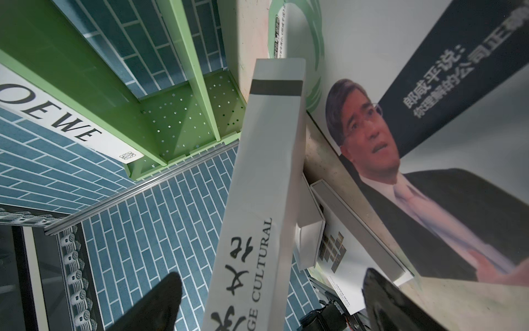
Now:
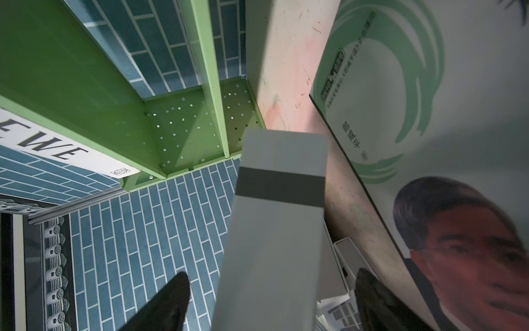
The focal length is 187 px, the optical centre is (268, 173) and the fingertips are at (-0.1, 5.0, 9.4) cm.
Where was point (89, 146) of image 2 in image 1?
[102, 127]
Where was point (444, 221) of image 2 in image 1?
[345, 111]
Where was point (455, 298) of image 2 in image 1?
[363, 163]
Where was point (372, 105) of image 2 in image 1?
[299, 49]
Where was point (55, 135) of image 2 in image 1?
[78, 116]
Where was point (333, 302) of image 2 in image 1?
[315, 231]
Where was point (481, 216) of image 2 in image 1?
[355, 95]
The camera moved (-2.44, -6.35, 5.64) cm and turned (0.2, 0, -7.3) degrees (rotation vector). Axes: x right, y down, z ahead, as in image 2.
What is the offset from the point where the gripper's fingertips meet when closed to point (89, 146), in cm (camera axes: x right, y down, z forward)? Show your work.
Same point in image 1: (102, 127)
Lens distortion: small
Corrected for the turn = (102, 127) rotated by (-0.2, 0, 7.3) degrees = (109, 107)
Parallax in y = 107 − 146 = -39 px
Pixels from centre = 107 − 173 = -66 px
Depth = (focal length × move down − pixels from centre × move ahead) ÷ parallax = (187 × (-6.35) − (-66) × 5.64) ÷ (-39) = (-1187.45 − (-372.24)) ÷ (-39) = -815.21 ÷ (-39) = 20.9 cm
Right of the camera ≈ -20.1 cm
Down from the camera ≈ -2.9 cm
Offset = (right, down, depth) − fingertips = (-20.1, -2.9, 20.9) − (-0.1, 5.0, 9.4) = (-20.0, -7.9, 11.5) cm
Between the fingers? no
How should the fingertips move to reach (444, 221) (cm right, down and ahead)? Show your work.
Same point in image 1: (345, 111)
Lens distortion: small, but non-square pixels can throw off triangulation
Estimated depth ≈ 10.1 cm
Right of the camera ≈ 9.5 cm
Down from the camera ≈ 2.4 cm
Offset = (right, down, depth) − fingertips = (9.5, 2.4, 10.1) − (-0.1, 5.0, 9.4) = (9.6, -2.6, 0.7) cm
Between the fingers? no
